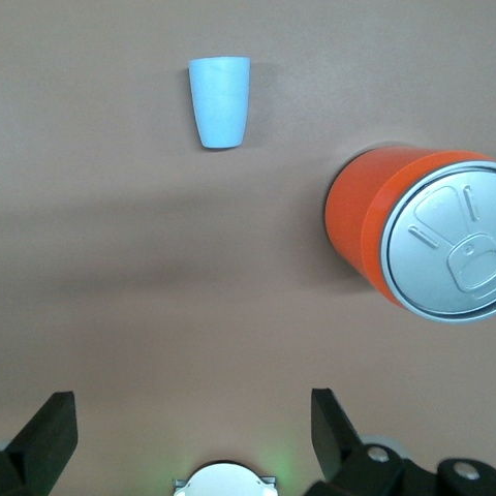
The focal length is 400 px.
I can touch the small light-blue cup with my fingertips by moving 1.3 centimetres to the right, 22.4 centimetres up and 33.2 centimetres forward.
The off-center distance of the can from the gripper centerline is 22.9 centimetres to the right.
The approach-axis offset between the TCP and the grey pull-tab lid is 22.6 centimetres.
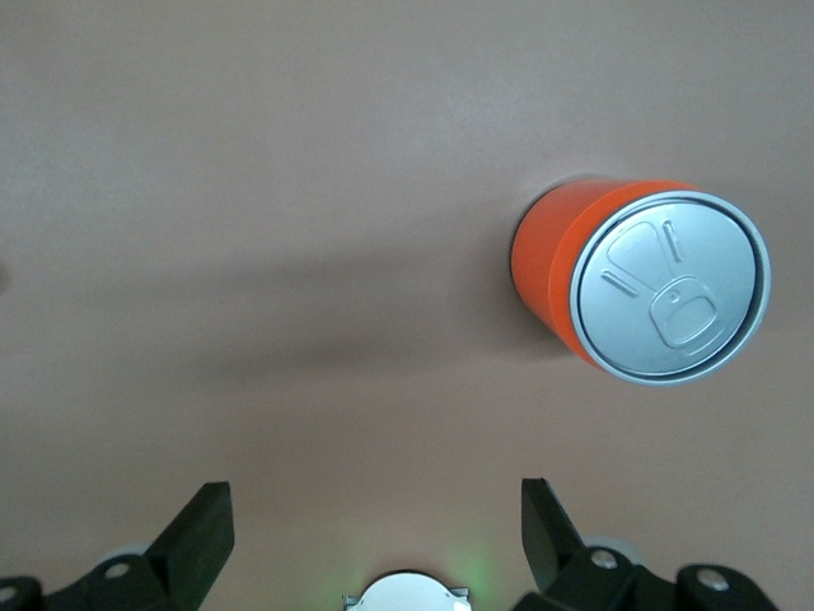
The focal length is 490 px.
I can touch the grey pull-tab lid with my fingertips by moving 22.6 centimetres to the right, 5.2 centimetres up and 24.2 centimetres forward.
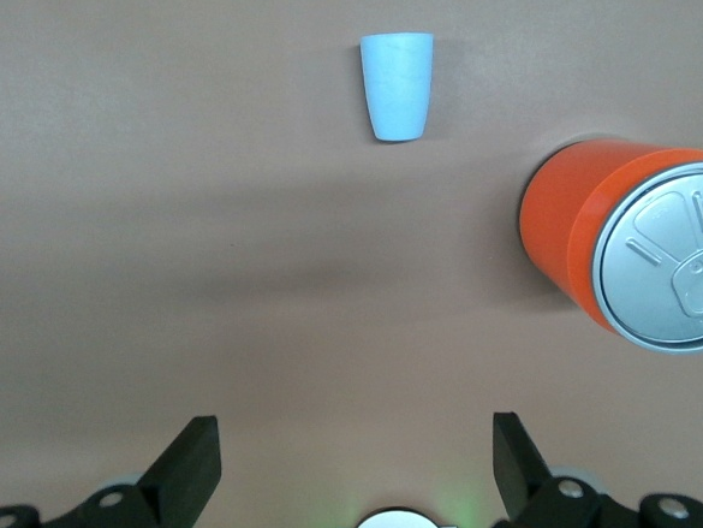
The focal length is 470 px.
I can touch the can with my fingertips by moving 22.5 centimetres to the right, 4.9 centimetres up and 21.4 centimetres forward.
